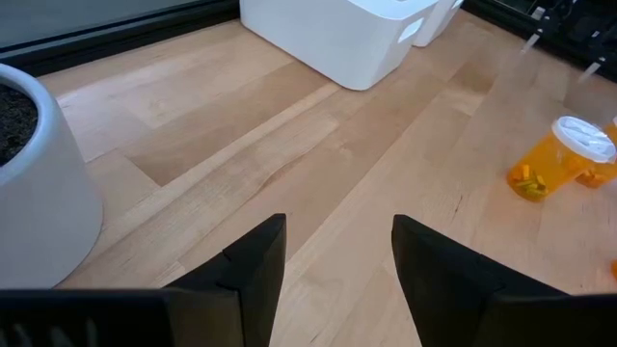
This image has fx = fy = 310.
In the left-right direction, the plant pot at (50, 198) is displaced from the claw by 11.6 cm left.
The white cap at (579, 135) lies roughly 24.1 cm from the fingertips.
In the gripper frame, the vertical correction needed to align with the plant pot at (50, 198) is 0.4 cm up.
Only counting the approach direction, the plant pot at (50, 198) is forward of the fingertip plane by 1.8 cm.
